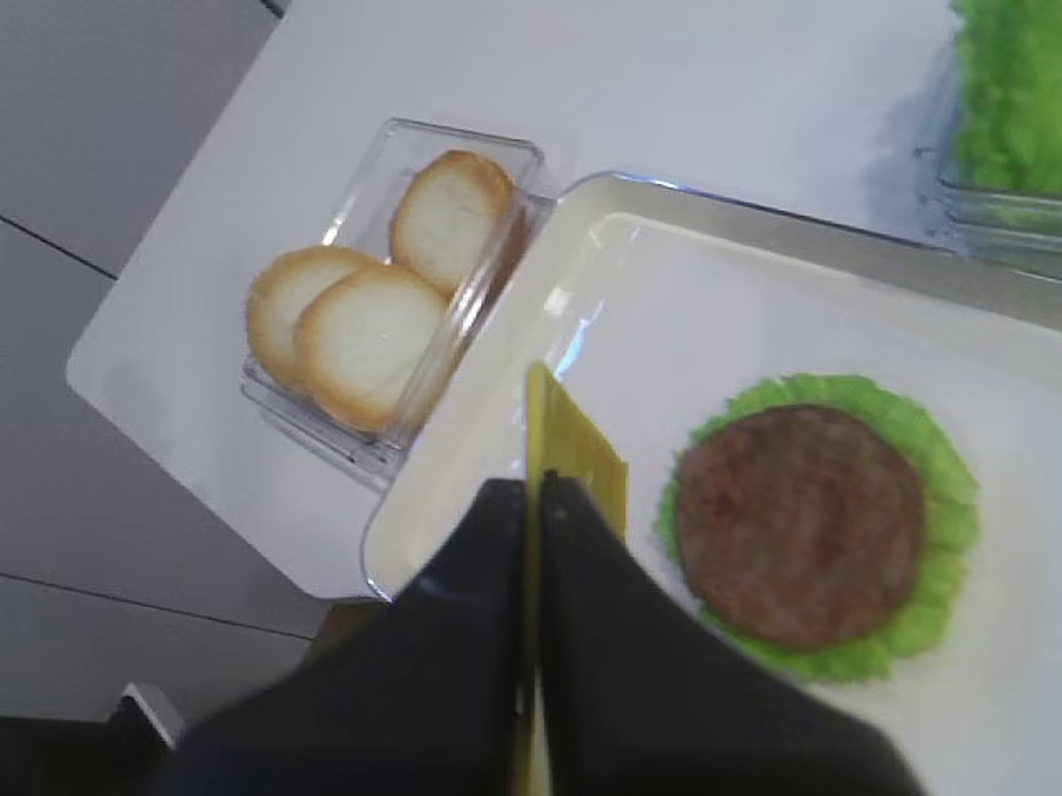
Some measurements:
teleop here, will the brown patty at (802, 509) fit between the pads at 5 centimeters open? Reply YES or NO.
NO
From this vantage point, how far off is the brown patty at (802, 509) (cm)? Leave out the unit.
30.0
